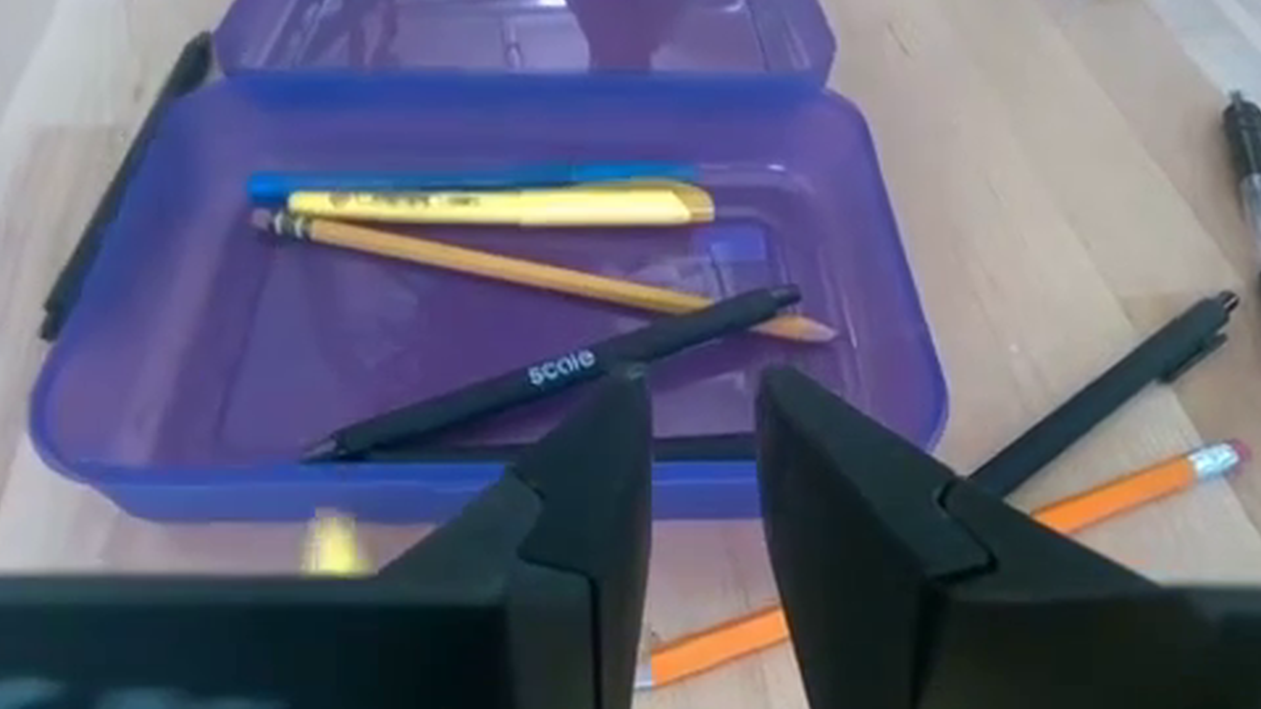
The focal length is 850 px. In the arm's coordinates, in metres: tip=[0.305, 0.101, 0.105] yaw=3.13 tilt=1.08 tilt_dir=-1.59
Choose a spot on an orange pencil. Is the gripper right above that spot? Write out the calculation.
Orange pencil: pixel (755, 631)
Going straight down, the gripper lands at: (677, 675)
Offset right in the picture ≈ 0.019 m
Offset up in the picture ≈ 0.009 m
Picture right, in the arm's axes = (cos(yaw), sin(yaw)) = (cos(3.13), sin(3.13)) = (-1.000, 0.012)
Picture up, in the arm's axes = (-sin(yaw), cos(yaw)) = (-0.012, -1.000)
Move = offset right × picture right + offset up × picture up = 0.019 × (-1.000, 0.012) + 0.009 × (-0.012, -1.000) = (-0.019, -0.009) m
Target = tip + move = (0.305, 0.101) + (-0.019, -0.009) = (0.286, 0.092) m
Distance to move = √((-0.019)² + (-0.009)²) = 0.021 m
Lined up (within 0.02 m)? 0.021 ≥ 0.02, so no
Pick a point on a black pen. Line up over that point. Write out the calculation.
Black pen: pixel (1188, 340)
Going straight down, the gripper lands at: (677, 675)
Offset right in the picture ≈ 0.158 m
Offset up in the picture ≈ 0.094 m
Picture right, in the arm's axes = (cos(yaw), sin(yaw)) = (cos(3.13), sin(3.13)) = (-1.000, 0.012)
Picture up, in the arm's axes = (-sin(yaw), cos(yaw)) = (-0.012, -1.000)
Move = offset right × picture right + offset up × picture up = 0.158 × (-1.000, 0.012) + 0.094 × (-0.012, -1.000) = (-0.159, -0.092) m
Target = tip + move = (0.305, 0.101) + (-0.159, -0.092) = (0.146, 0.009) m
Distance to move = √((-0.159)² + (-0.092)²) = 0.184 m
Lined up to begin with (within 0.02 m)? 0.184 ≥ 0.02, so no
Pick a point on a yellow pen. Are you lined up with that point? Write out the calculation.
Yellow pen: pixel (658, 206)
Going straight down, the gripper lands at: (677, 675)
Offset right in the picture ≈ -0.001 m
Offset up in the picture ≈ 0.141 m
Picture right, in the arm's axes = (cos(yaw), sin(yaw)) = (cos(3.13), sin(3.13)) = (-1.000, 0.012)
Picture up, in the arm's axes = (-sin(yaw), cos(yaw)) = (-0.012, -1.000)
Move = offset right × picture right + offset up × picture up = -0.001 × (-1.000, 0.012) + 0.141 × (-0.012, -1.000) = (-0.001, -0.141) m
Target = tip + move = (0.305, 0.101) + (-0.001, -0.141) = (0.304, -0.040) m
Distance to move = √((-0.001)² + (-0.141)²) = 0.141 m
Lined up (within 0.02 m)? 0.141 ≥ 0.02, so no
